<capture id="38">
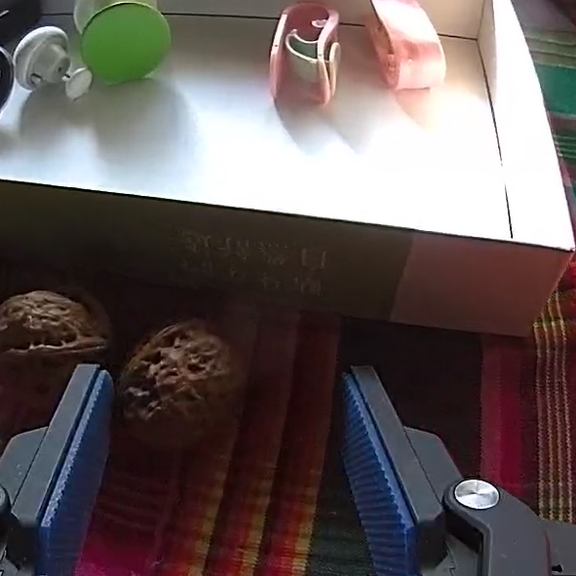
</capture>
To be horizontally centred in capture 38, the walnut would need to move right.
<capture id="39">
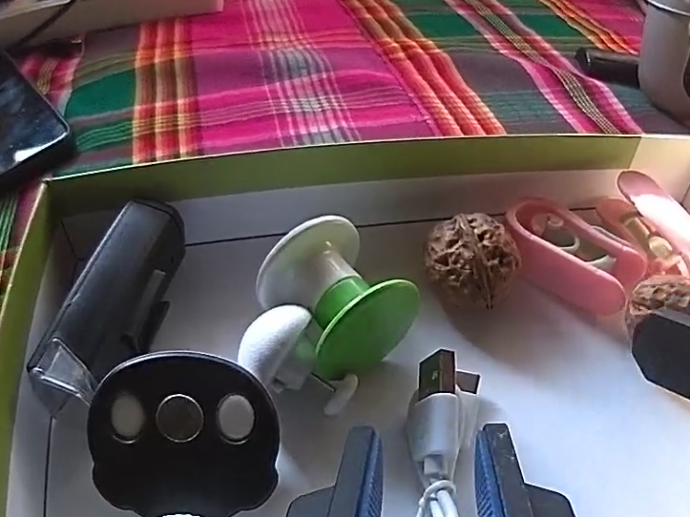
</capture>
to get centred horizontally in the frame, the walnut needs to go left.
